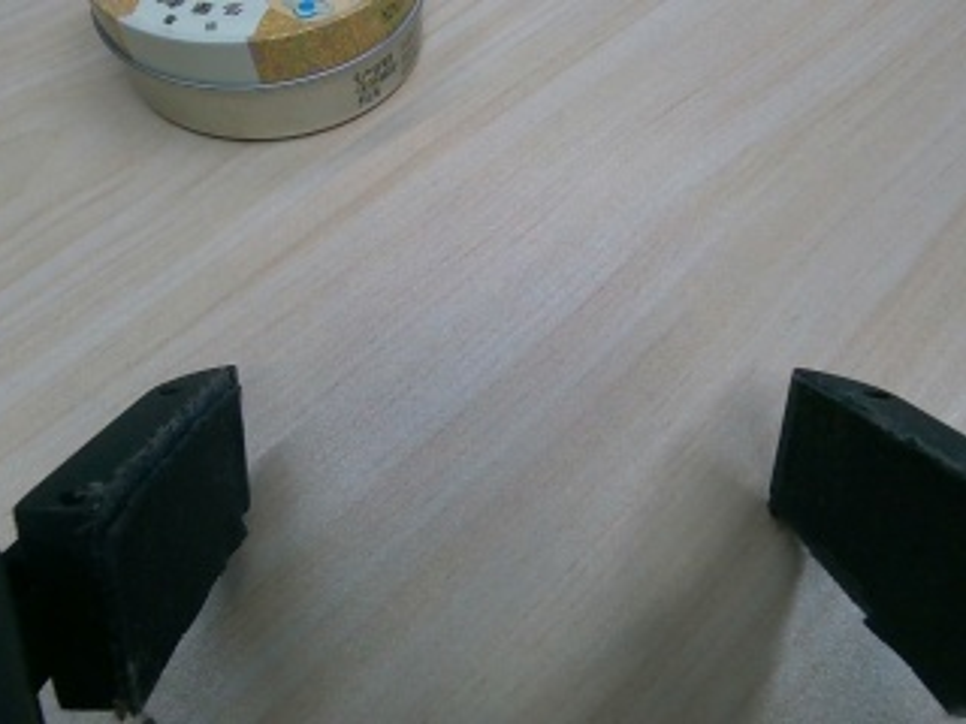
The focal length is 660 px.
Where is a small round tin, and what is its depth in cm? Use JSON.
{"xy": [255, 67], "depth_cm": 12.1}
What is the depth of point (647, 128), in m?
0.141
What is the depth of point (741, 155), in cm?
13.7
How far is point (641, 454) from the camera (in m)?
0.107
